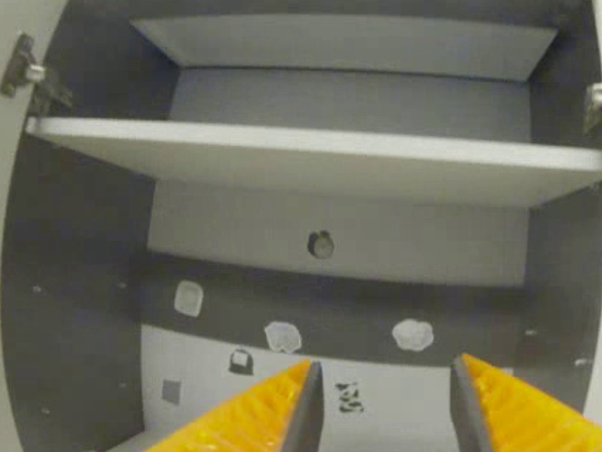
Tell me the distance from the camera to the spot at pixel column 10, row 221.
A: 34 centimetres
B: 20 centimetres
A: 34 centimetres
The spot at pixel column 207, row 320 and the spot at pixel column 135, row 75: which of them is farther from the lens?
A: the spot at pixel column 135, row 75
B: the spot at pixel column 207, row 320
B: the spot at pixel column 207, row 320
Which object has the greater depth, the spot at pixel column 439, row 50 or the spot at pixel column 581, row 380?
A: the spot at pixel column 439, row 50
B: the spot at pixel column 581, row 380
A: the spot at pixel column 439, row 50
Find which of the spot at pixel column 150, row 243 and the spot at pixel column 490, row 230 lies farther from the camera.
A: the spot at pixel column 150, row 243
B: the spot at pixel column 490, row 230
A: the spot at pixel column 150, row 243
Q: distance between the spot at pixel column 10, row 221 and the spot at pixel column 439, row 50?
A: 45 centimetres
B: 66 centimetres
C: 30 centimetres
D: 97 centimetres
A: 45 centimetres
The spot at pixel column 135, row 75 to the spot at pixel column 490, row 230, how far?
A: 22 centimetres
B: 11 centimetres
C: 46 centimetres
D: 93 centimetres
C: 46 centimetres
